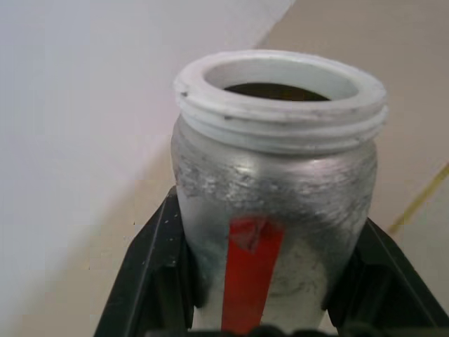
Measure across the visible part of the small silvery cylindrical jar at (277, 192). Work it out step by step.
True span ~ 4.2 cm
Opposite edges: (177, 187), (371, 198)
Apparent span = sqrt((371 - 177)**2 + (198 - 187)**2) = 194 px
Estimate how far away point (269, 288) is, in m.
0.06
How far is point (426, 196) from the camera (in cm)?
18.6
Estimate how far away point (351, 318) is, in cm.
6.5
